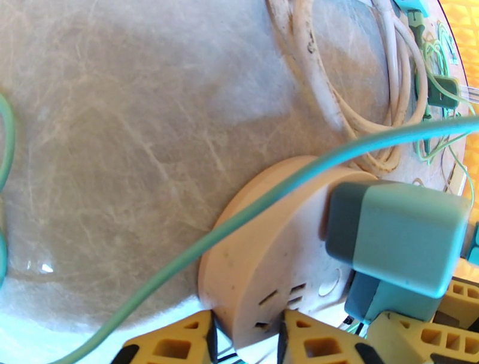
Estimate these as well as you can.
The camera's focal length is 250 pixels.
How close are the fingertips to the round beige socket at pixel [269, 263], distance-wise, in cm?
3.1
